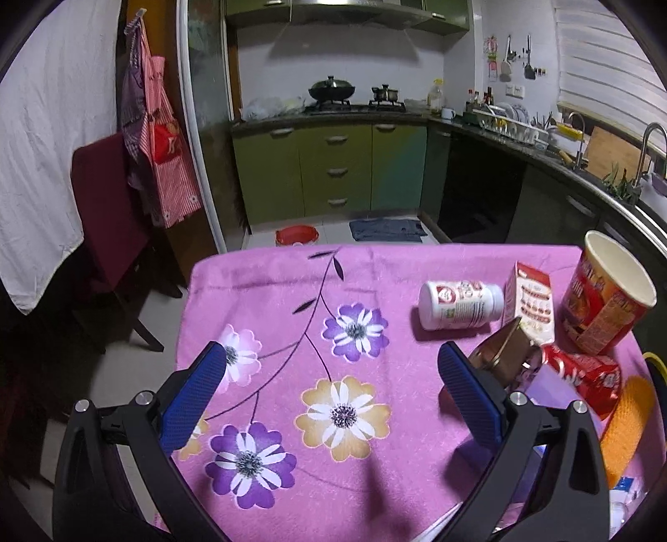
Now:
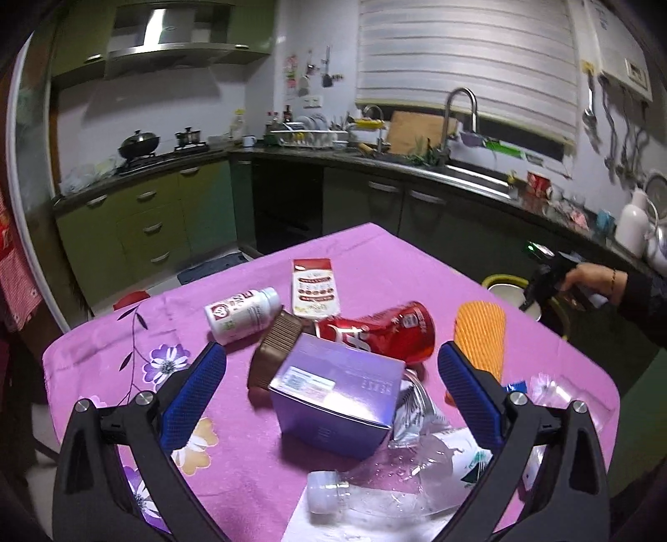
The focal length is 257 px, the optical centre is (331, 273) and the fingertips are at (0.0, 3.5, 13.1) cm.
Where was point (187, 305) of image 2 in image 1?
[394, 269]
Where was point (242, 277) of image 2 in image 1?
[460, 261]
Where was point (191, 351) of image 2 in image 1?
[390, 322]
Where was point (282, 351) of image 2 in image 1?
[510, 369]
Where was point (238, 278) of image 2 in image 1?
[455, 260]
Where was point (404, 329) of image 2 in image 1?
[603, 387]
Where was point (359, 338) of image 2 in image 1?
[573, 382]
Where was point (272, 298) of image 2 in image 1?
[495, 298]
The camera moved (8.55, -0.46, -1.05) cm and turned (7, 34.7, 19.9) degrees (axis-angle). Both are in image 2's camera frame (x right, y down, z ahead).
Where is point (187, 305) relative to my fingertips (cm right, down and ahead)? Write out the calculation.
Same point in image 1: (394, 269)
Lens distortion: too large to triangulate
Depth by eye: about 29.2 cm
Right of the camera: about -18.5 cm
Down from the camera: about 4.2 cm
Offset = (right, down, depth) - fingertips = (-18.5, 4.2, 29.2) - (0.0, 3.5, 13.1) = (-18.5, 0.7, 16.1) cm
Would closing now pinch that exact spot? no
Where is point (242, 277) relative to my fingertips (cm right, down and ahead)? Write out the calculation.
Same point in image 1: (460, 261)
Lens distortion: too large to triangulate
Depth by eye: about 34.9 cm
Right of the camera: about -12.5 cm
Down from the camera: about 0.7 cm
Offset = (right, down, depth) - fingertips = (-12.5, 0.7, 34.9) - (0.0, 3.5, 13.1) = (-12.5, -2.8, 21.8) cm
Would closing now pinch that exact spot? no
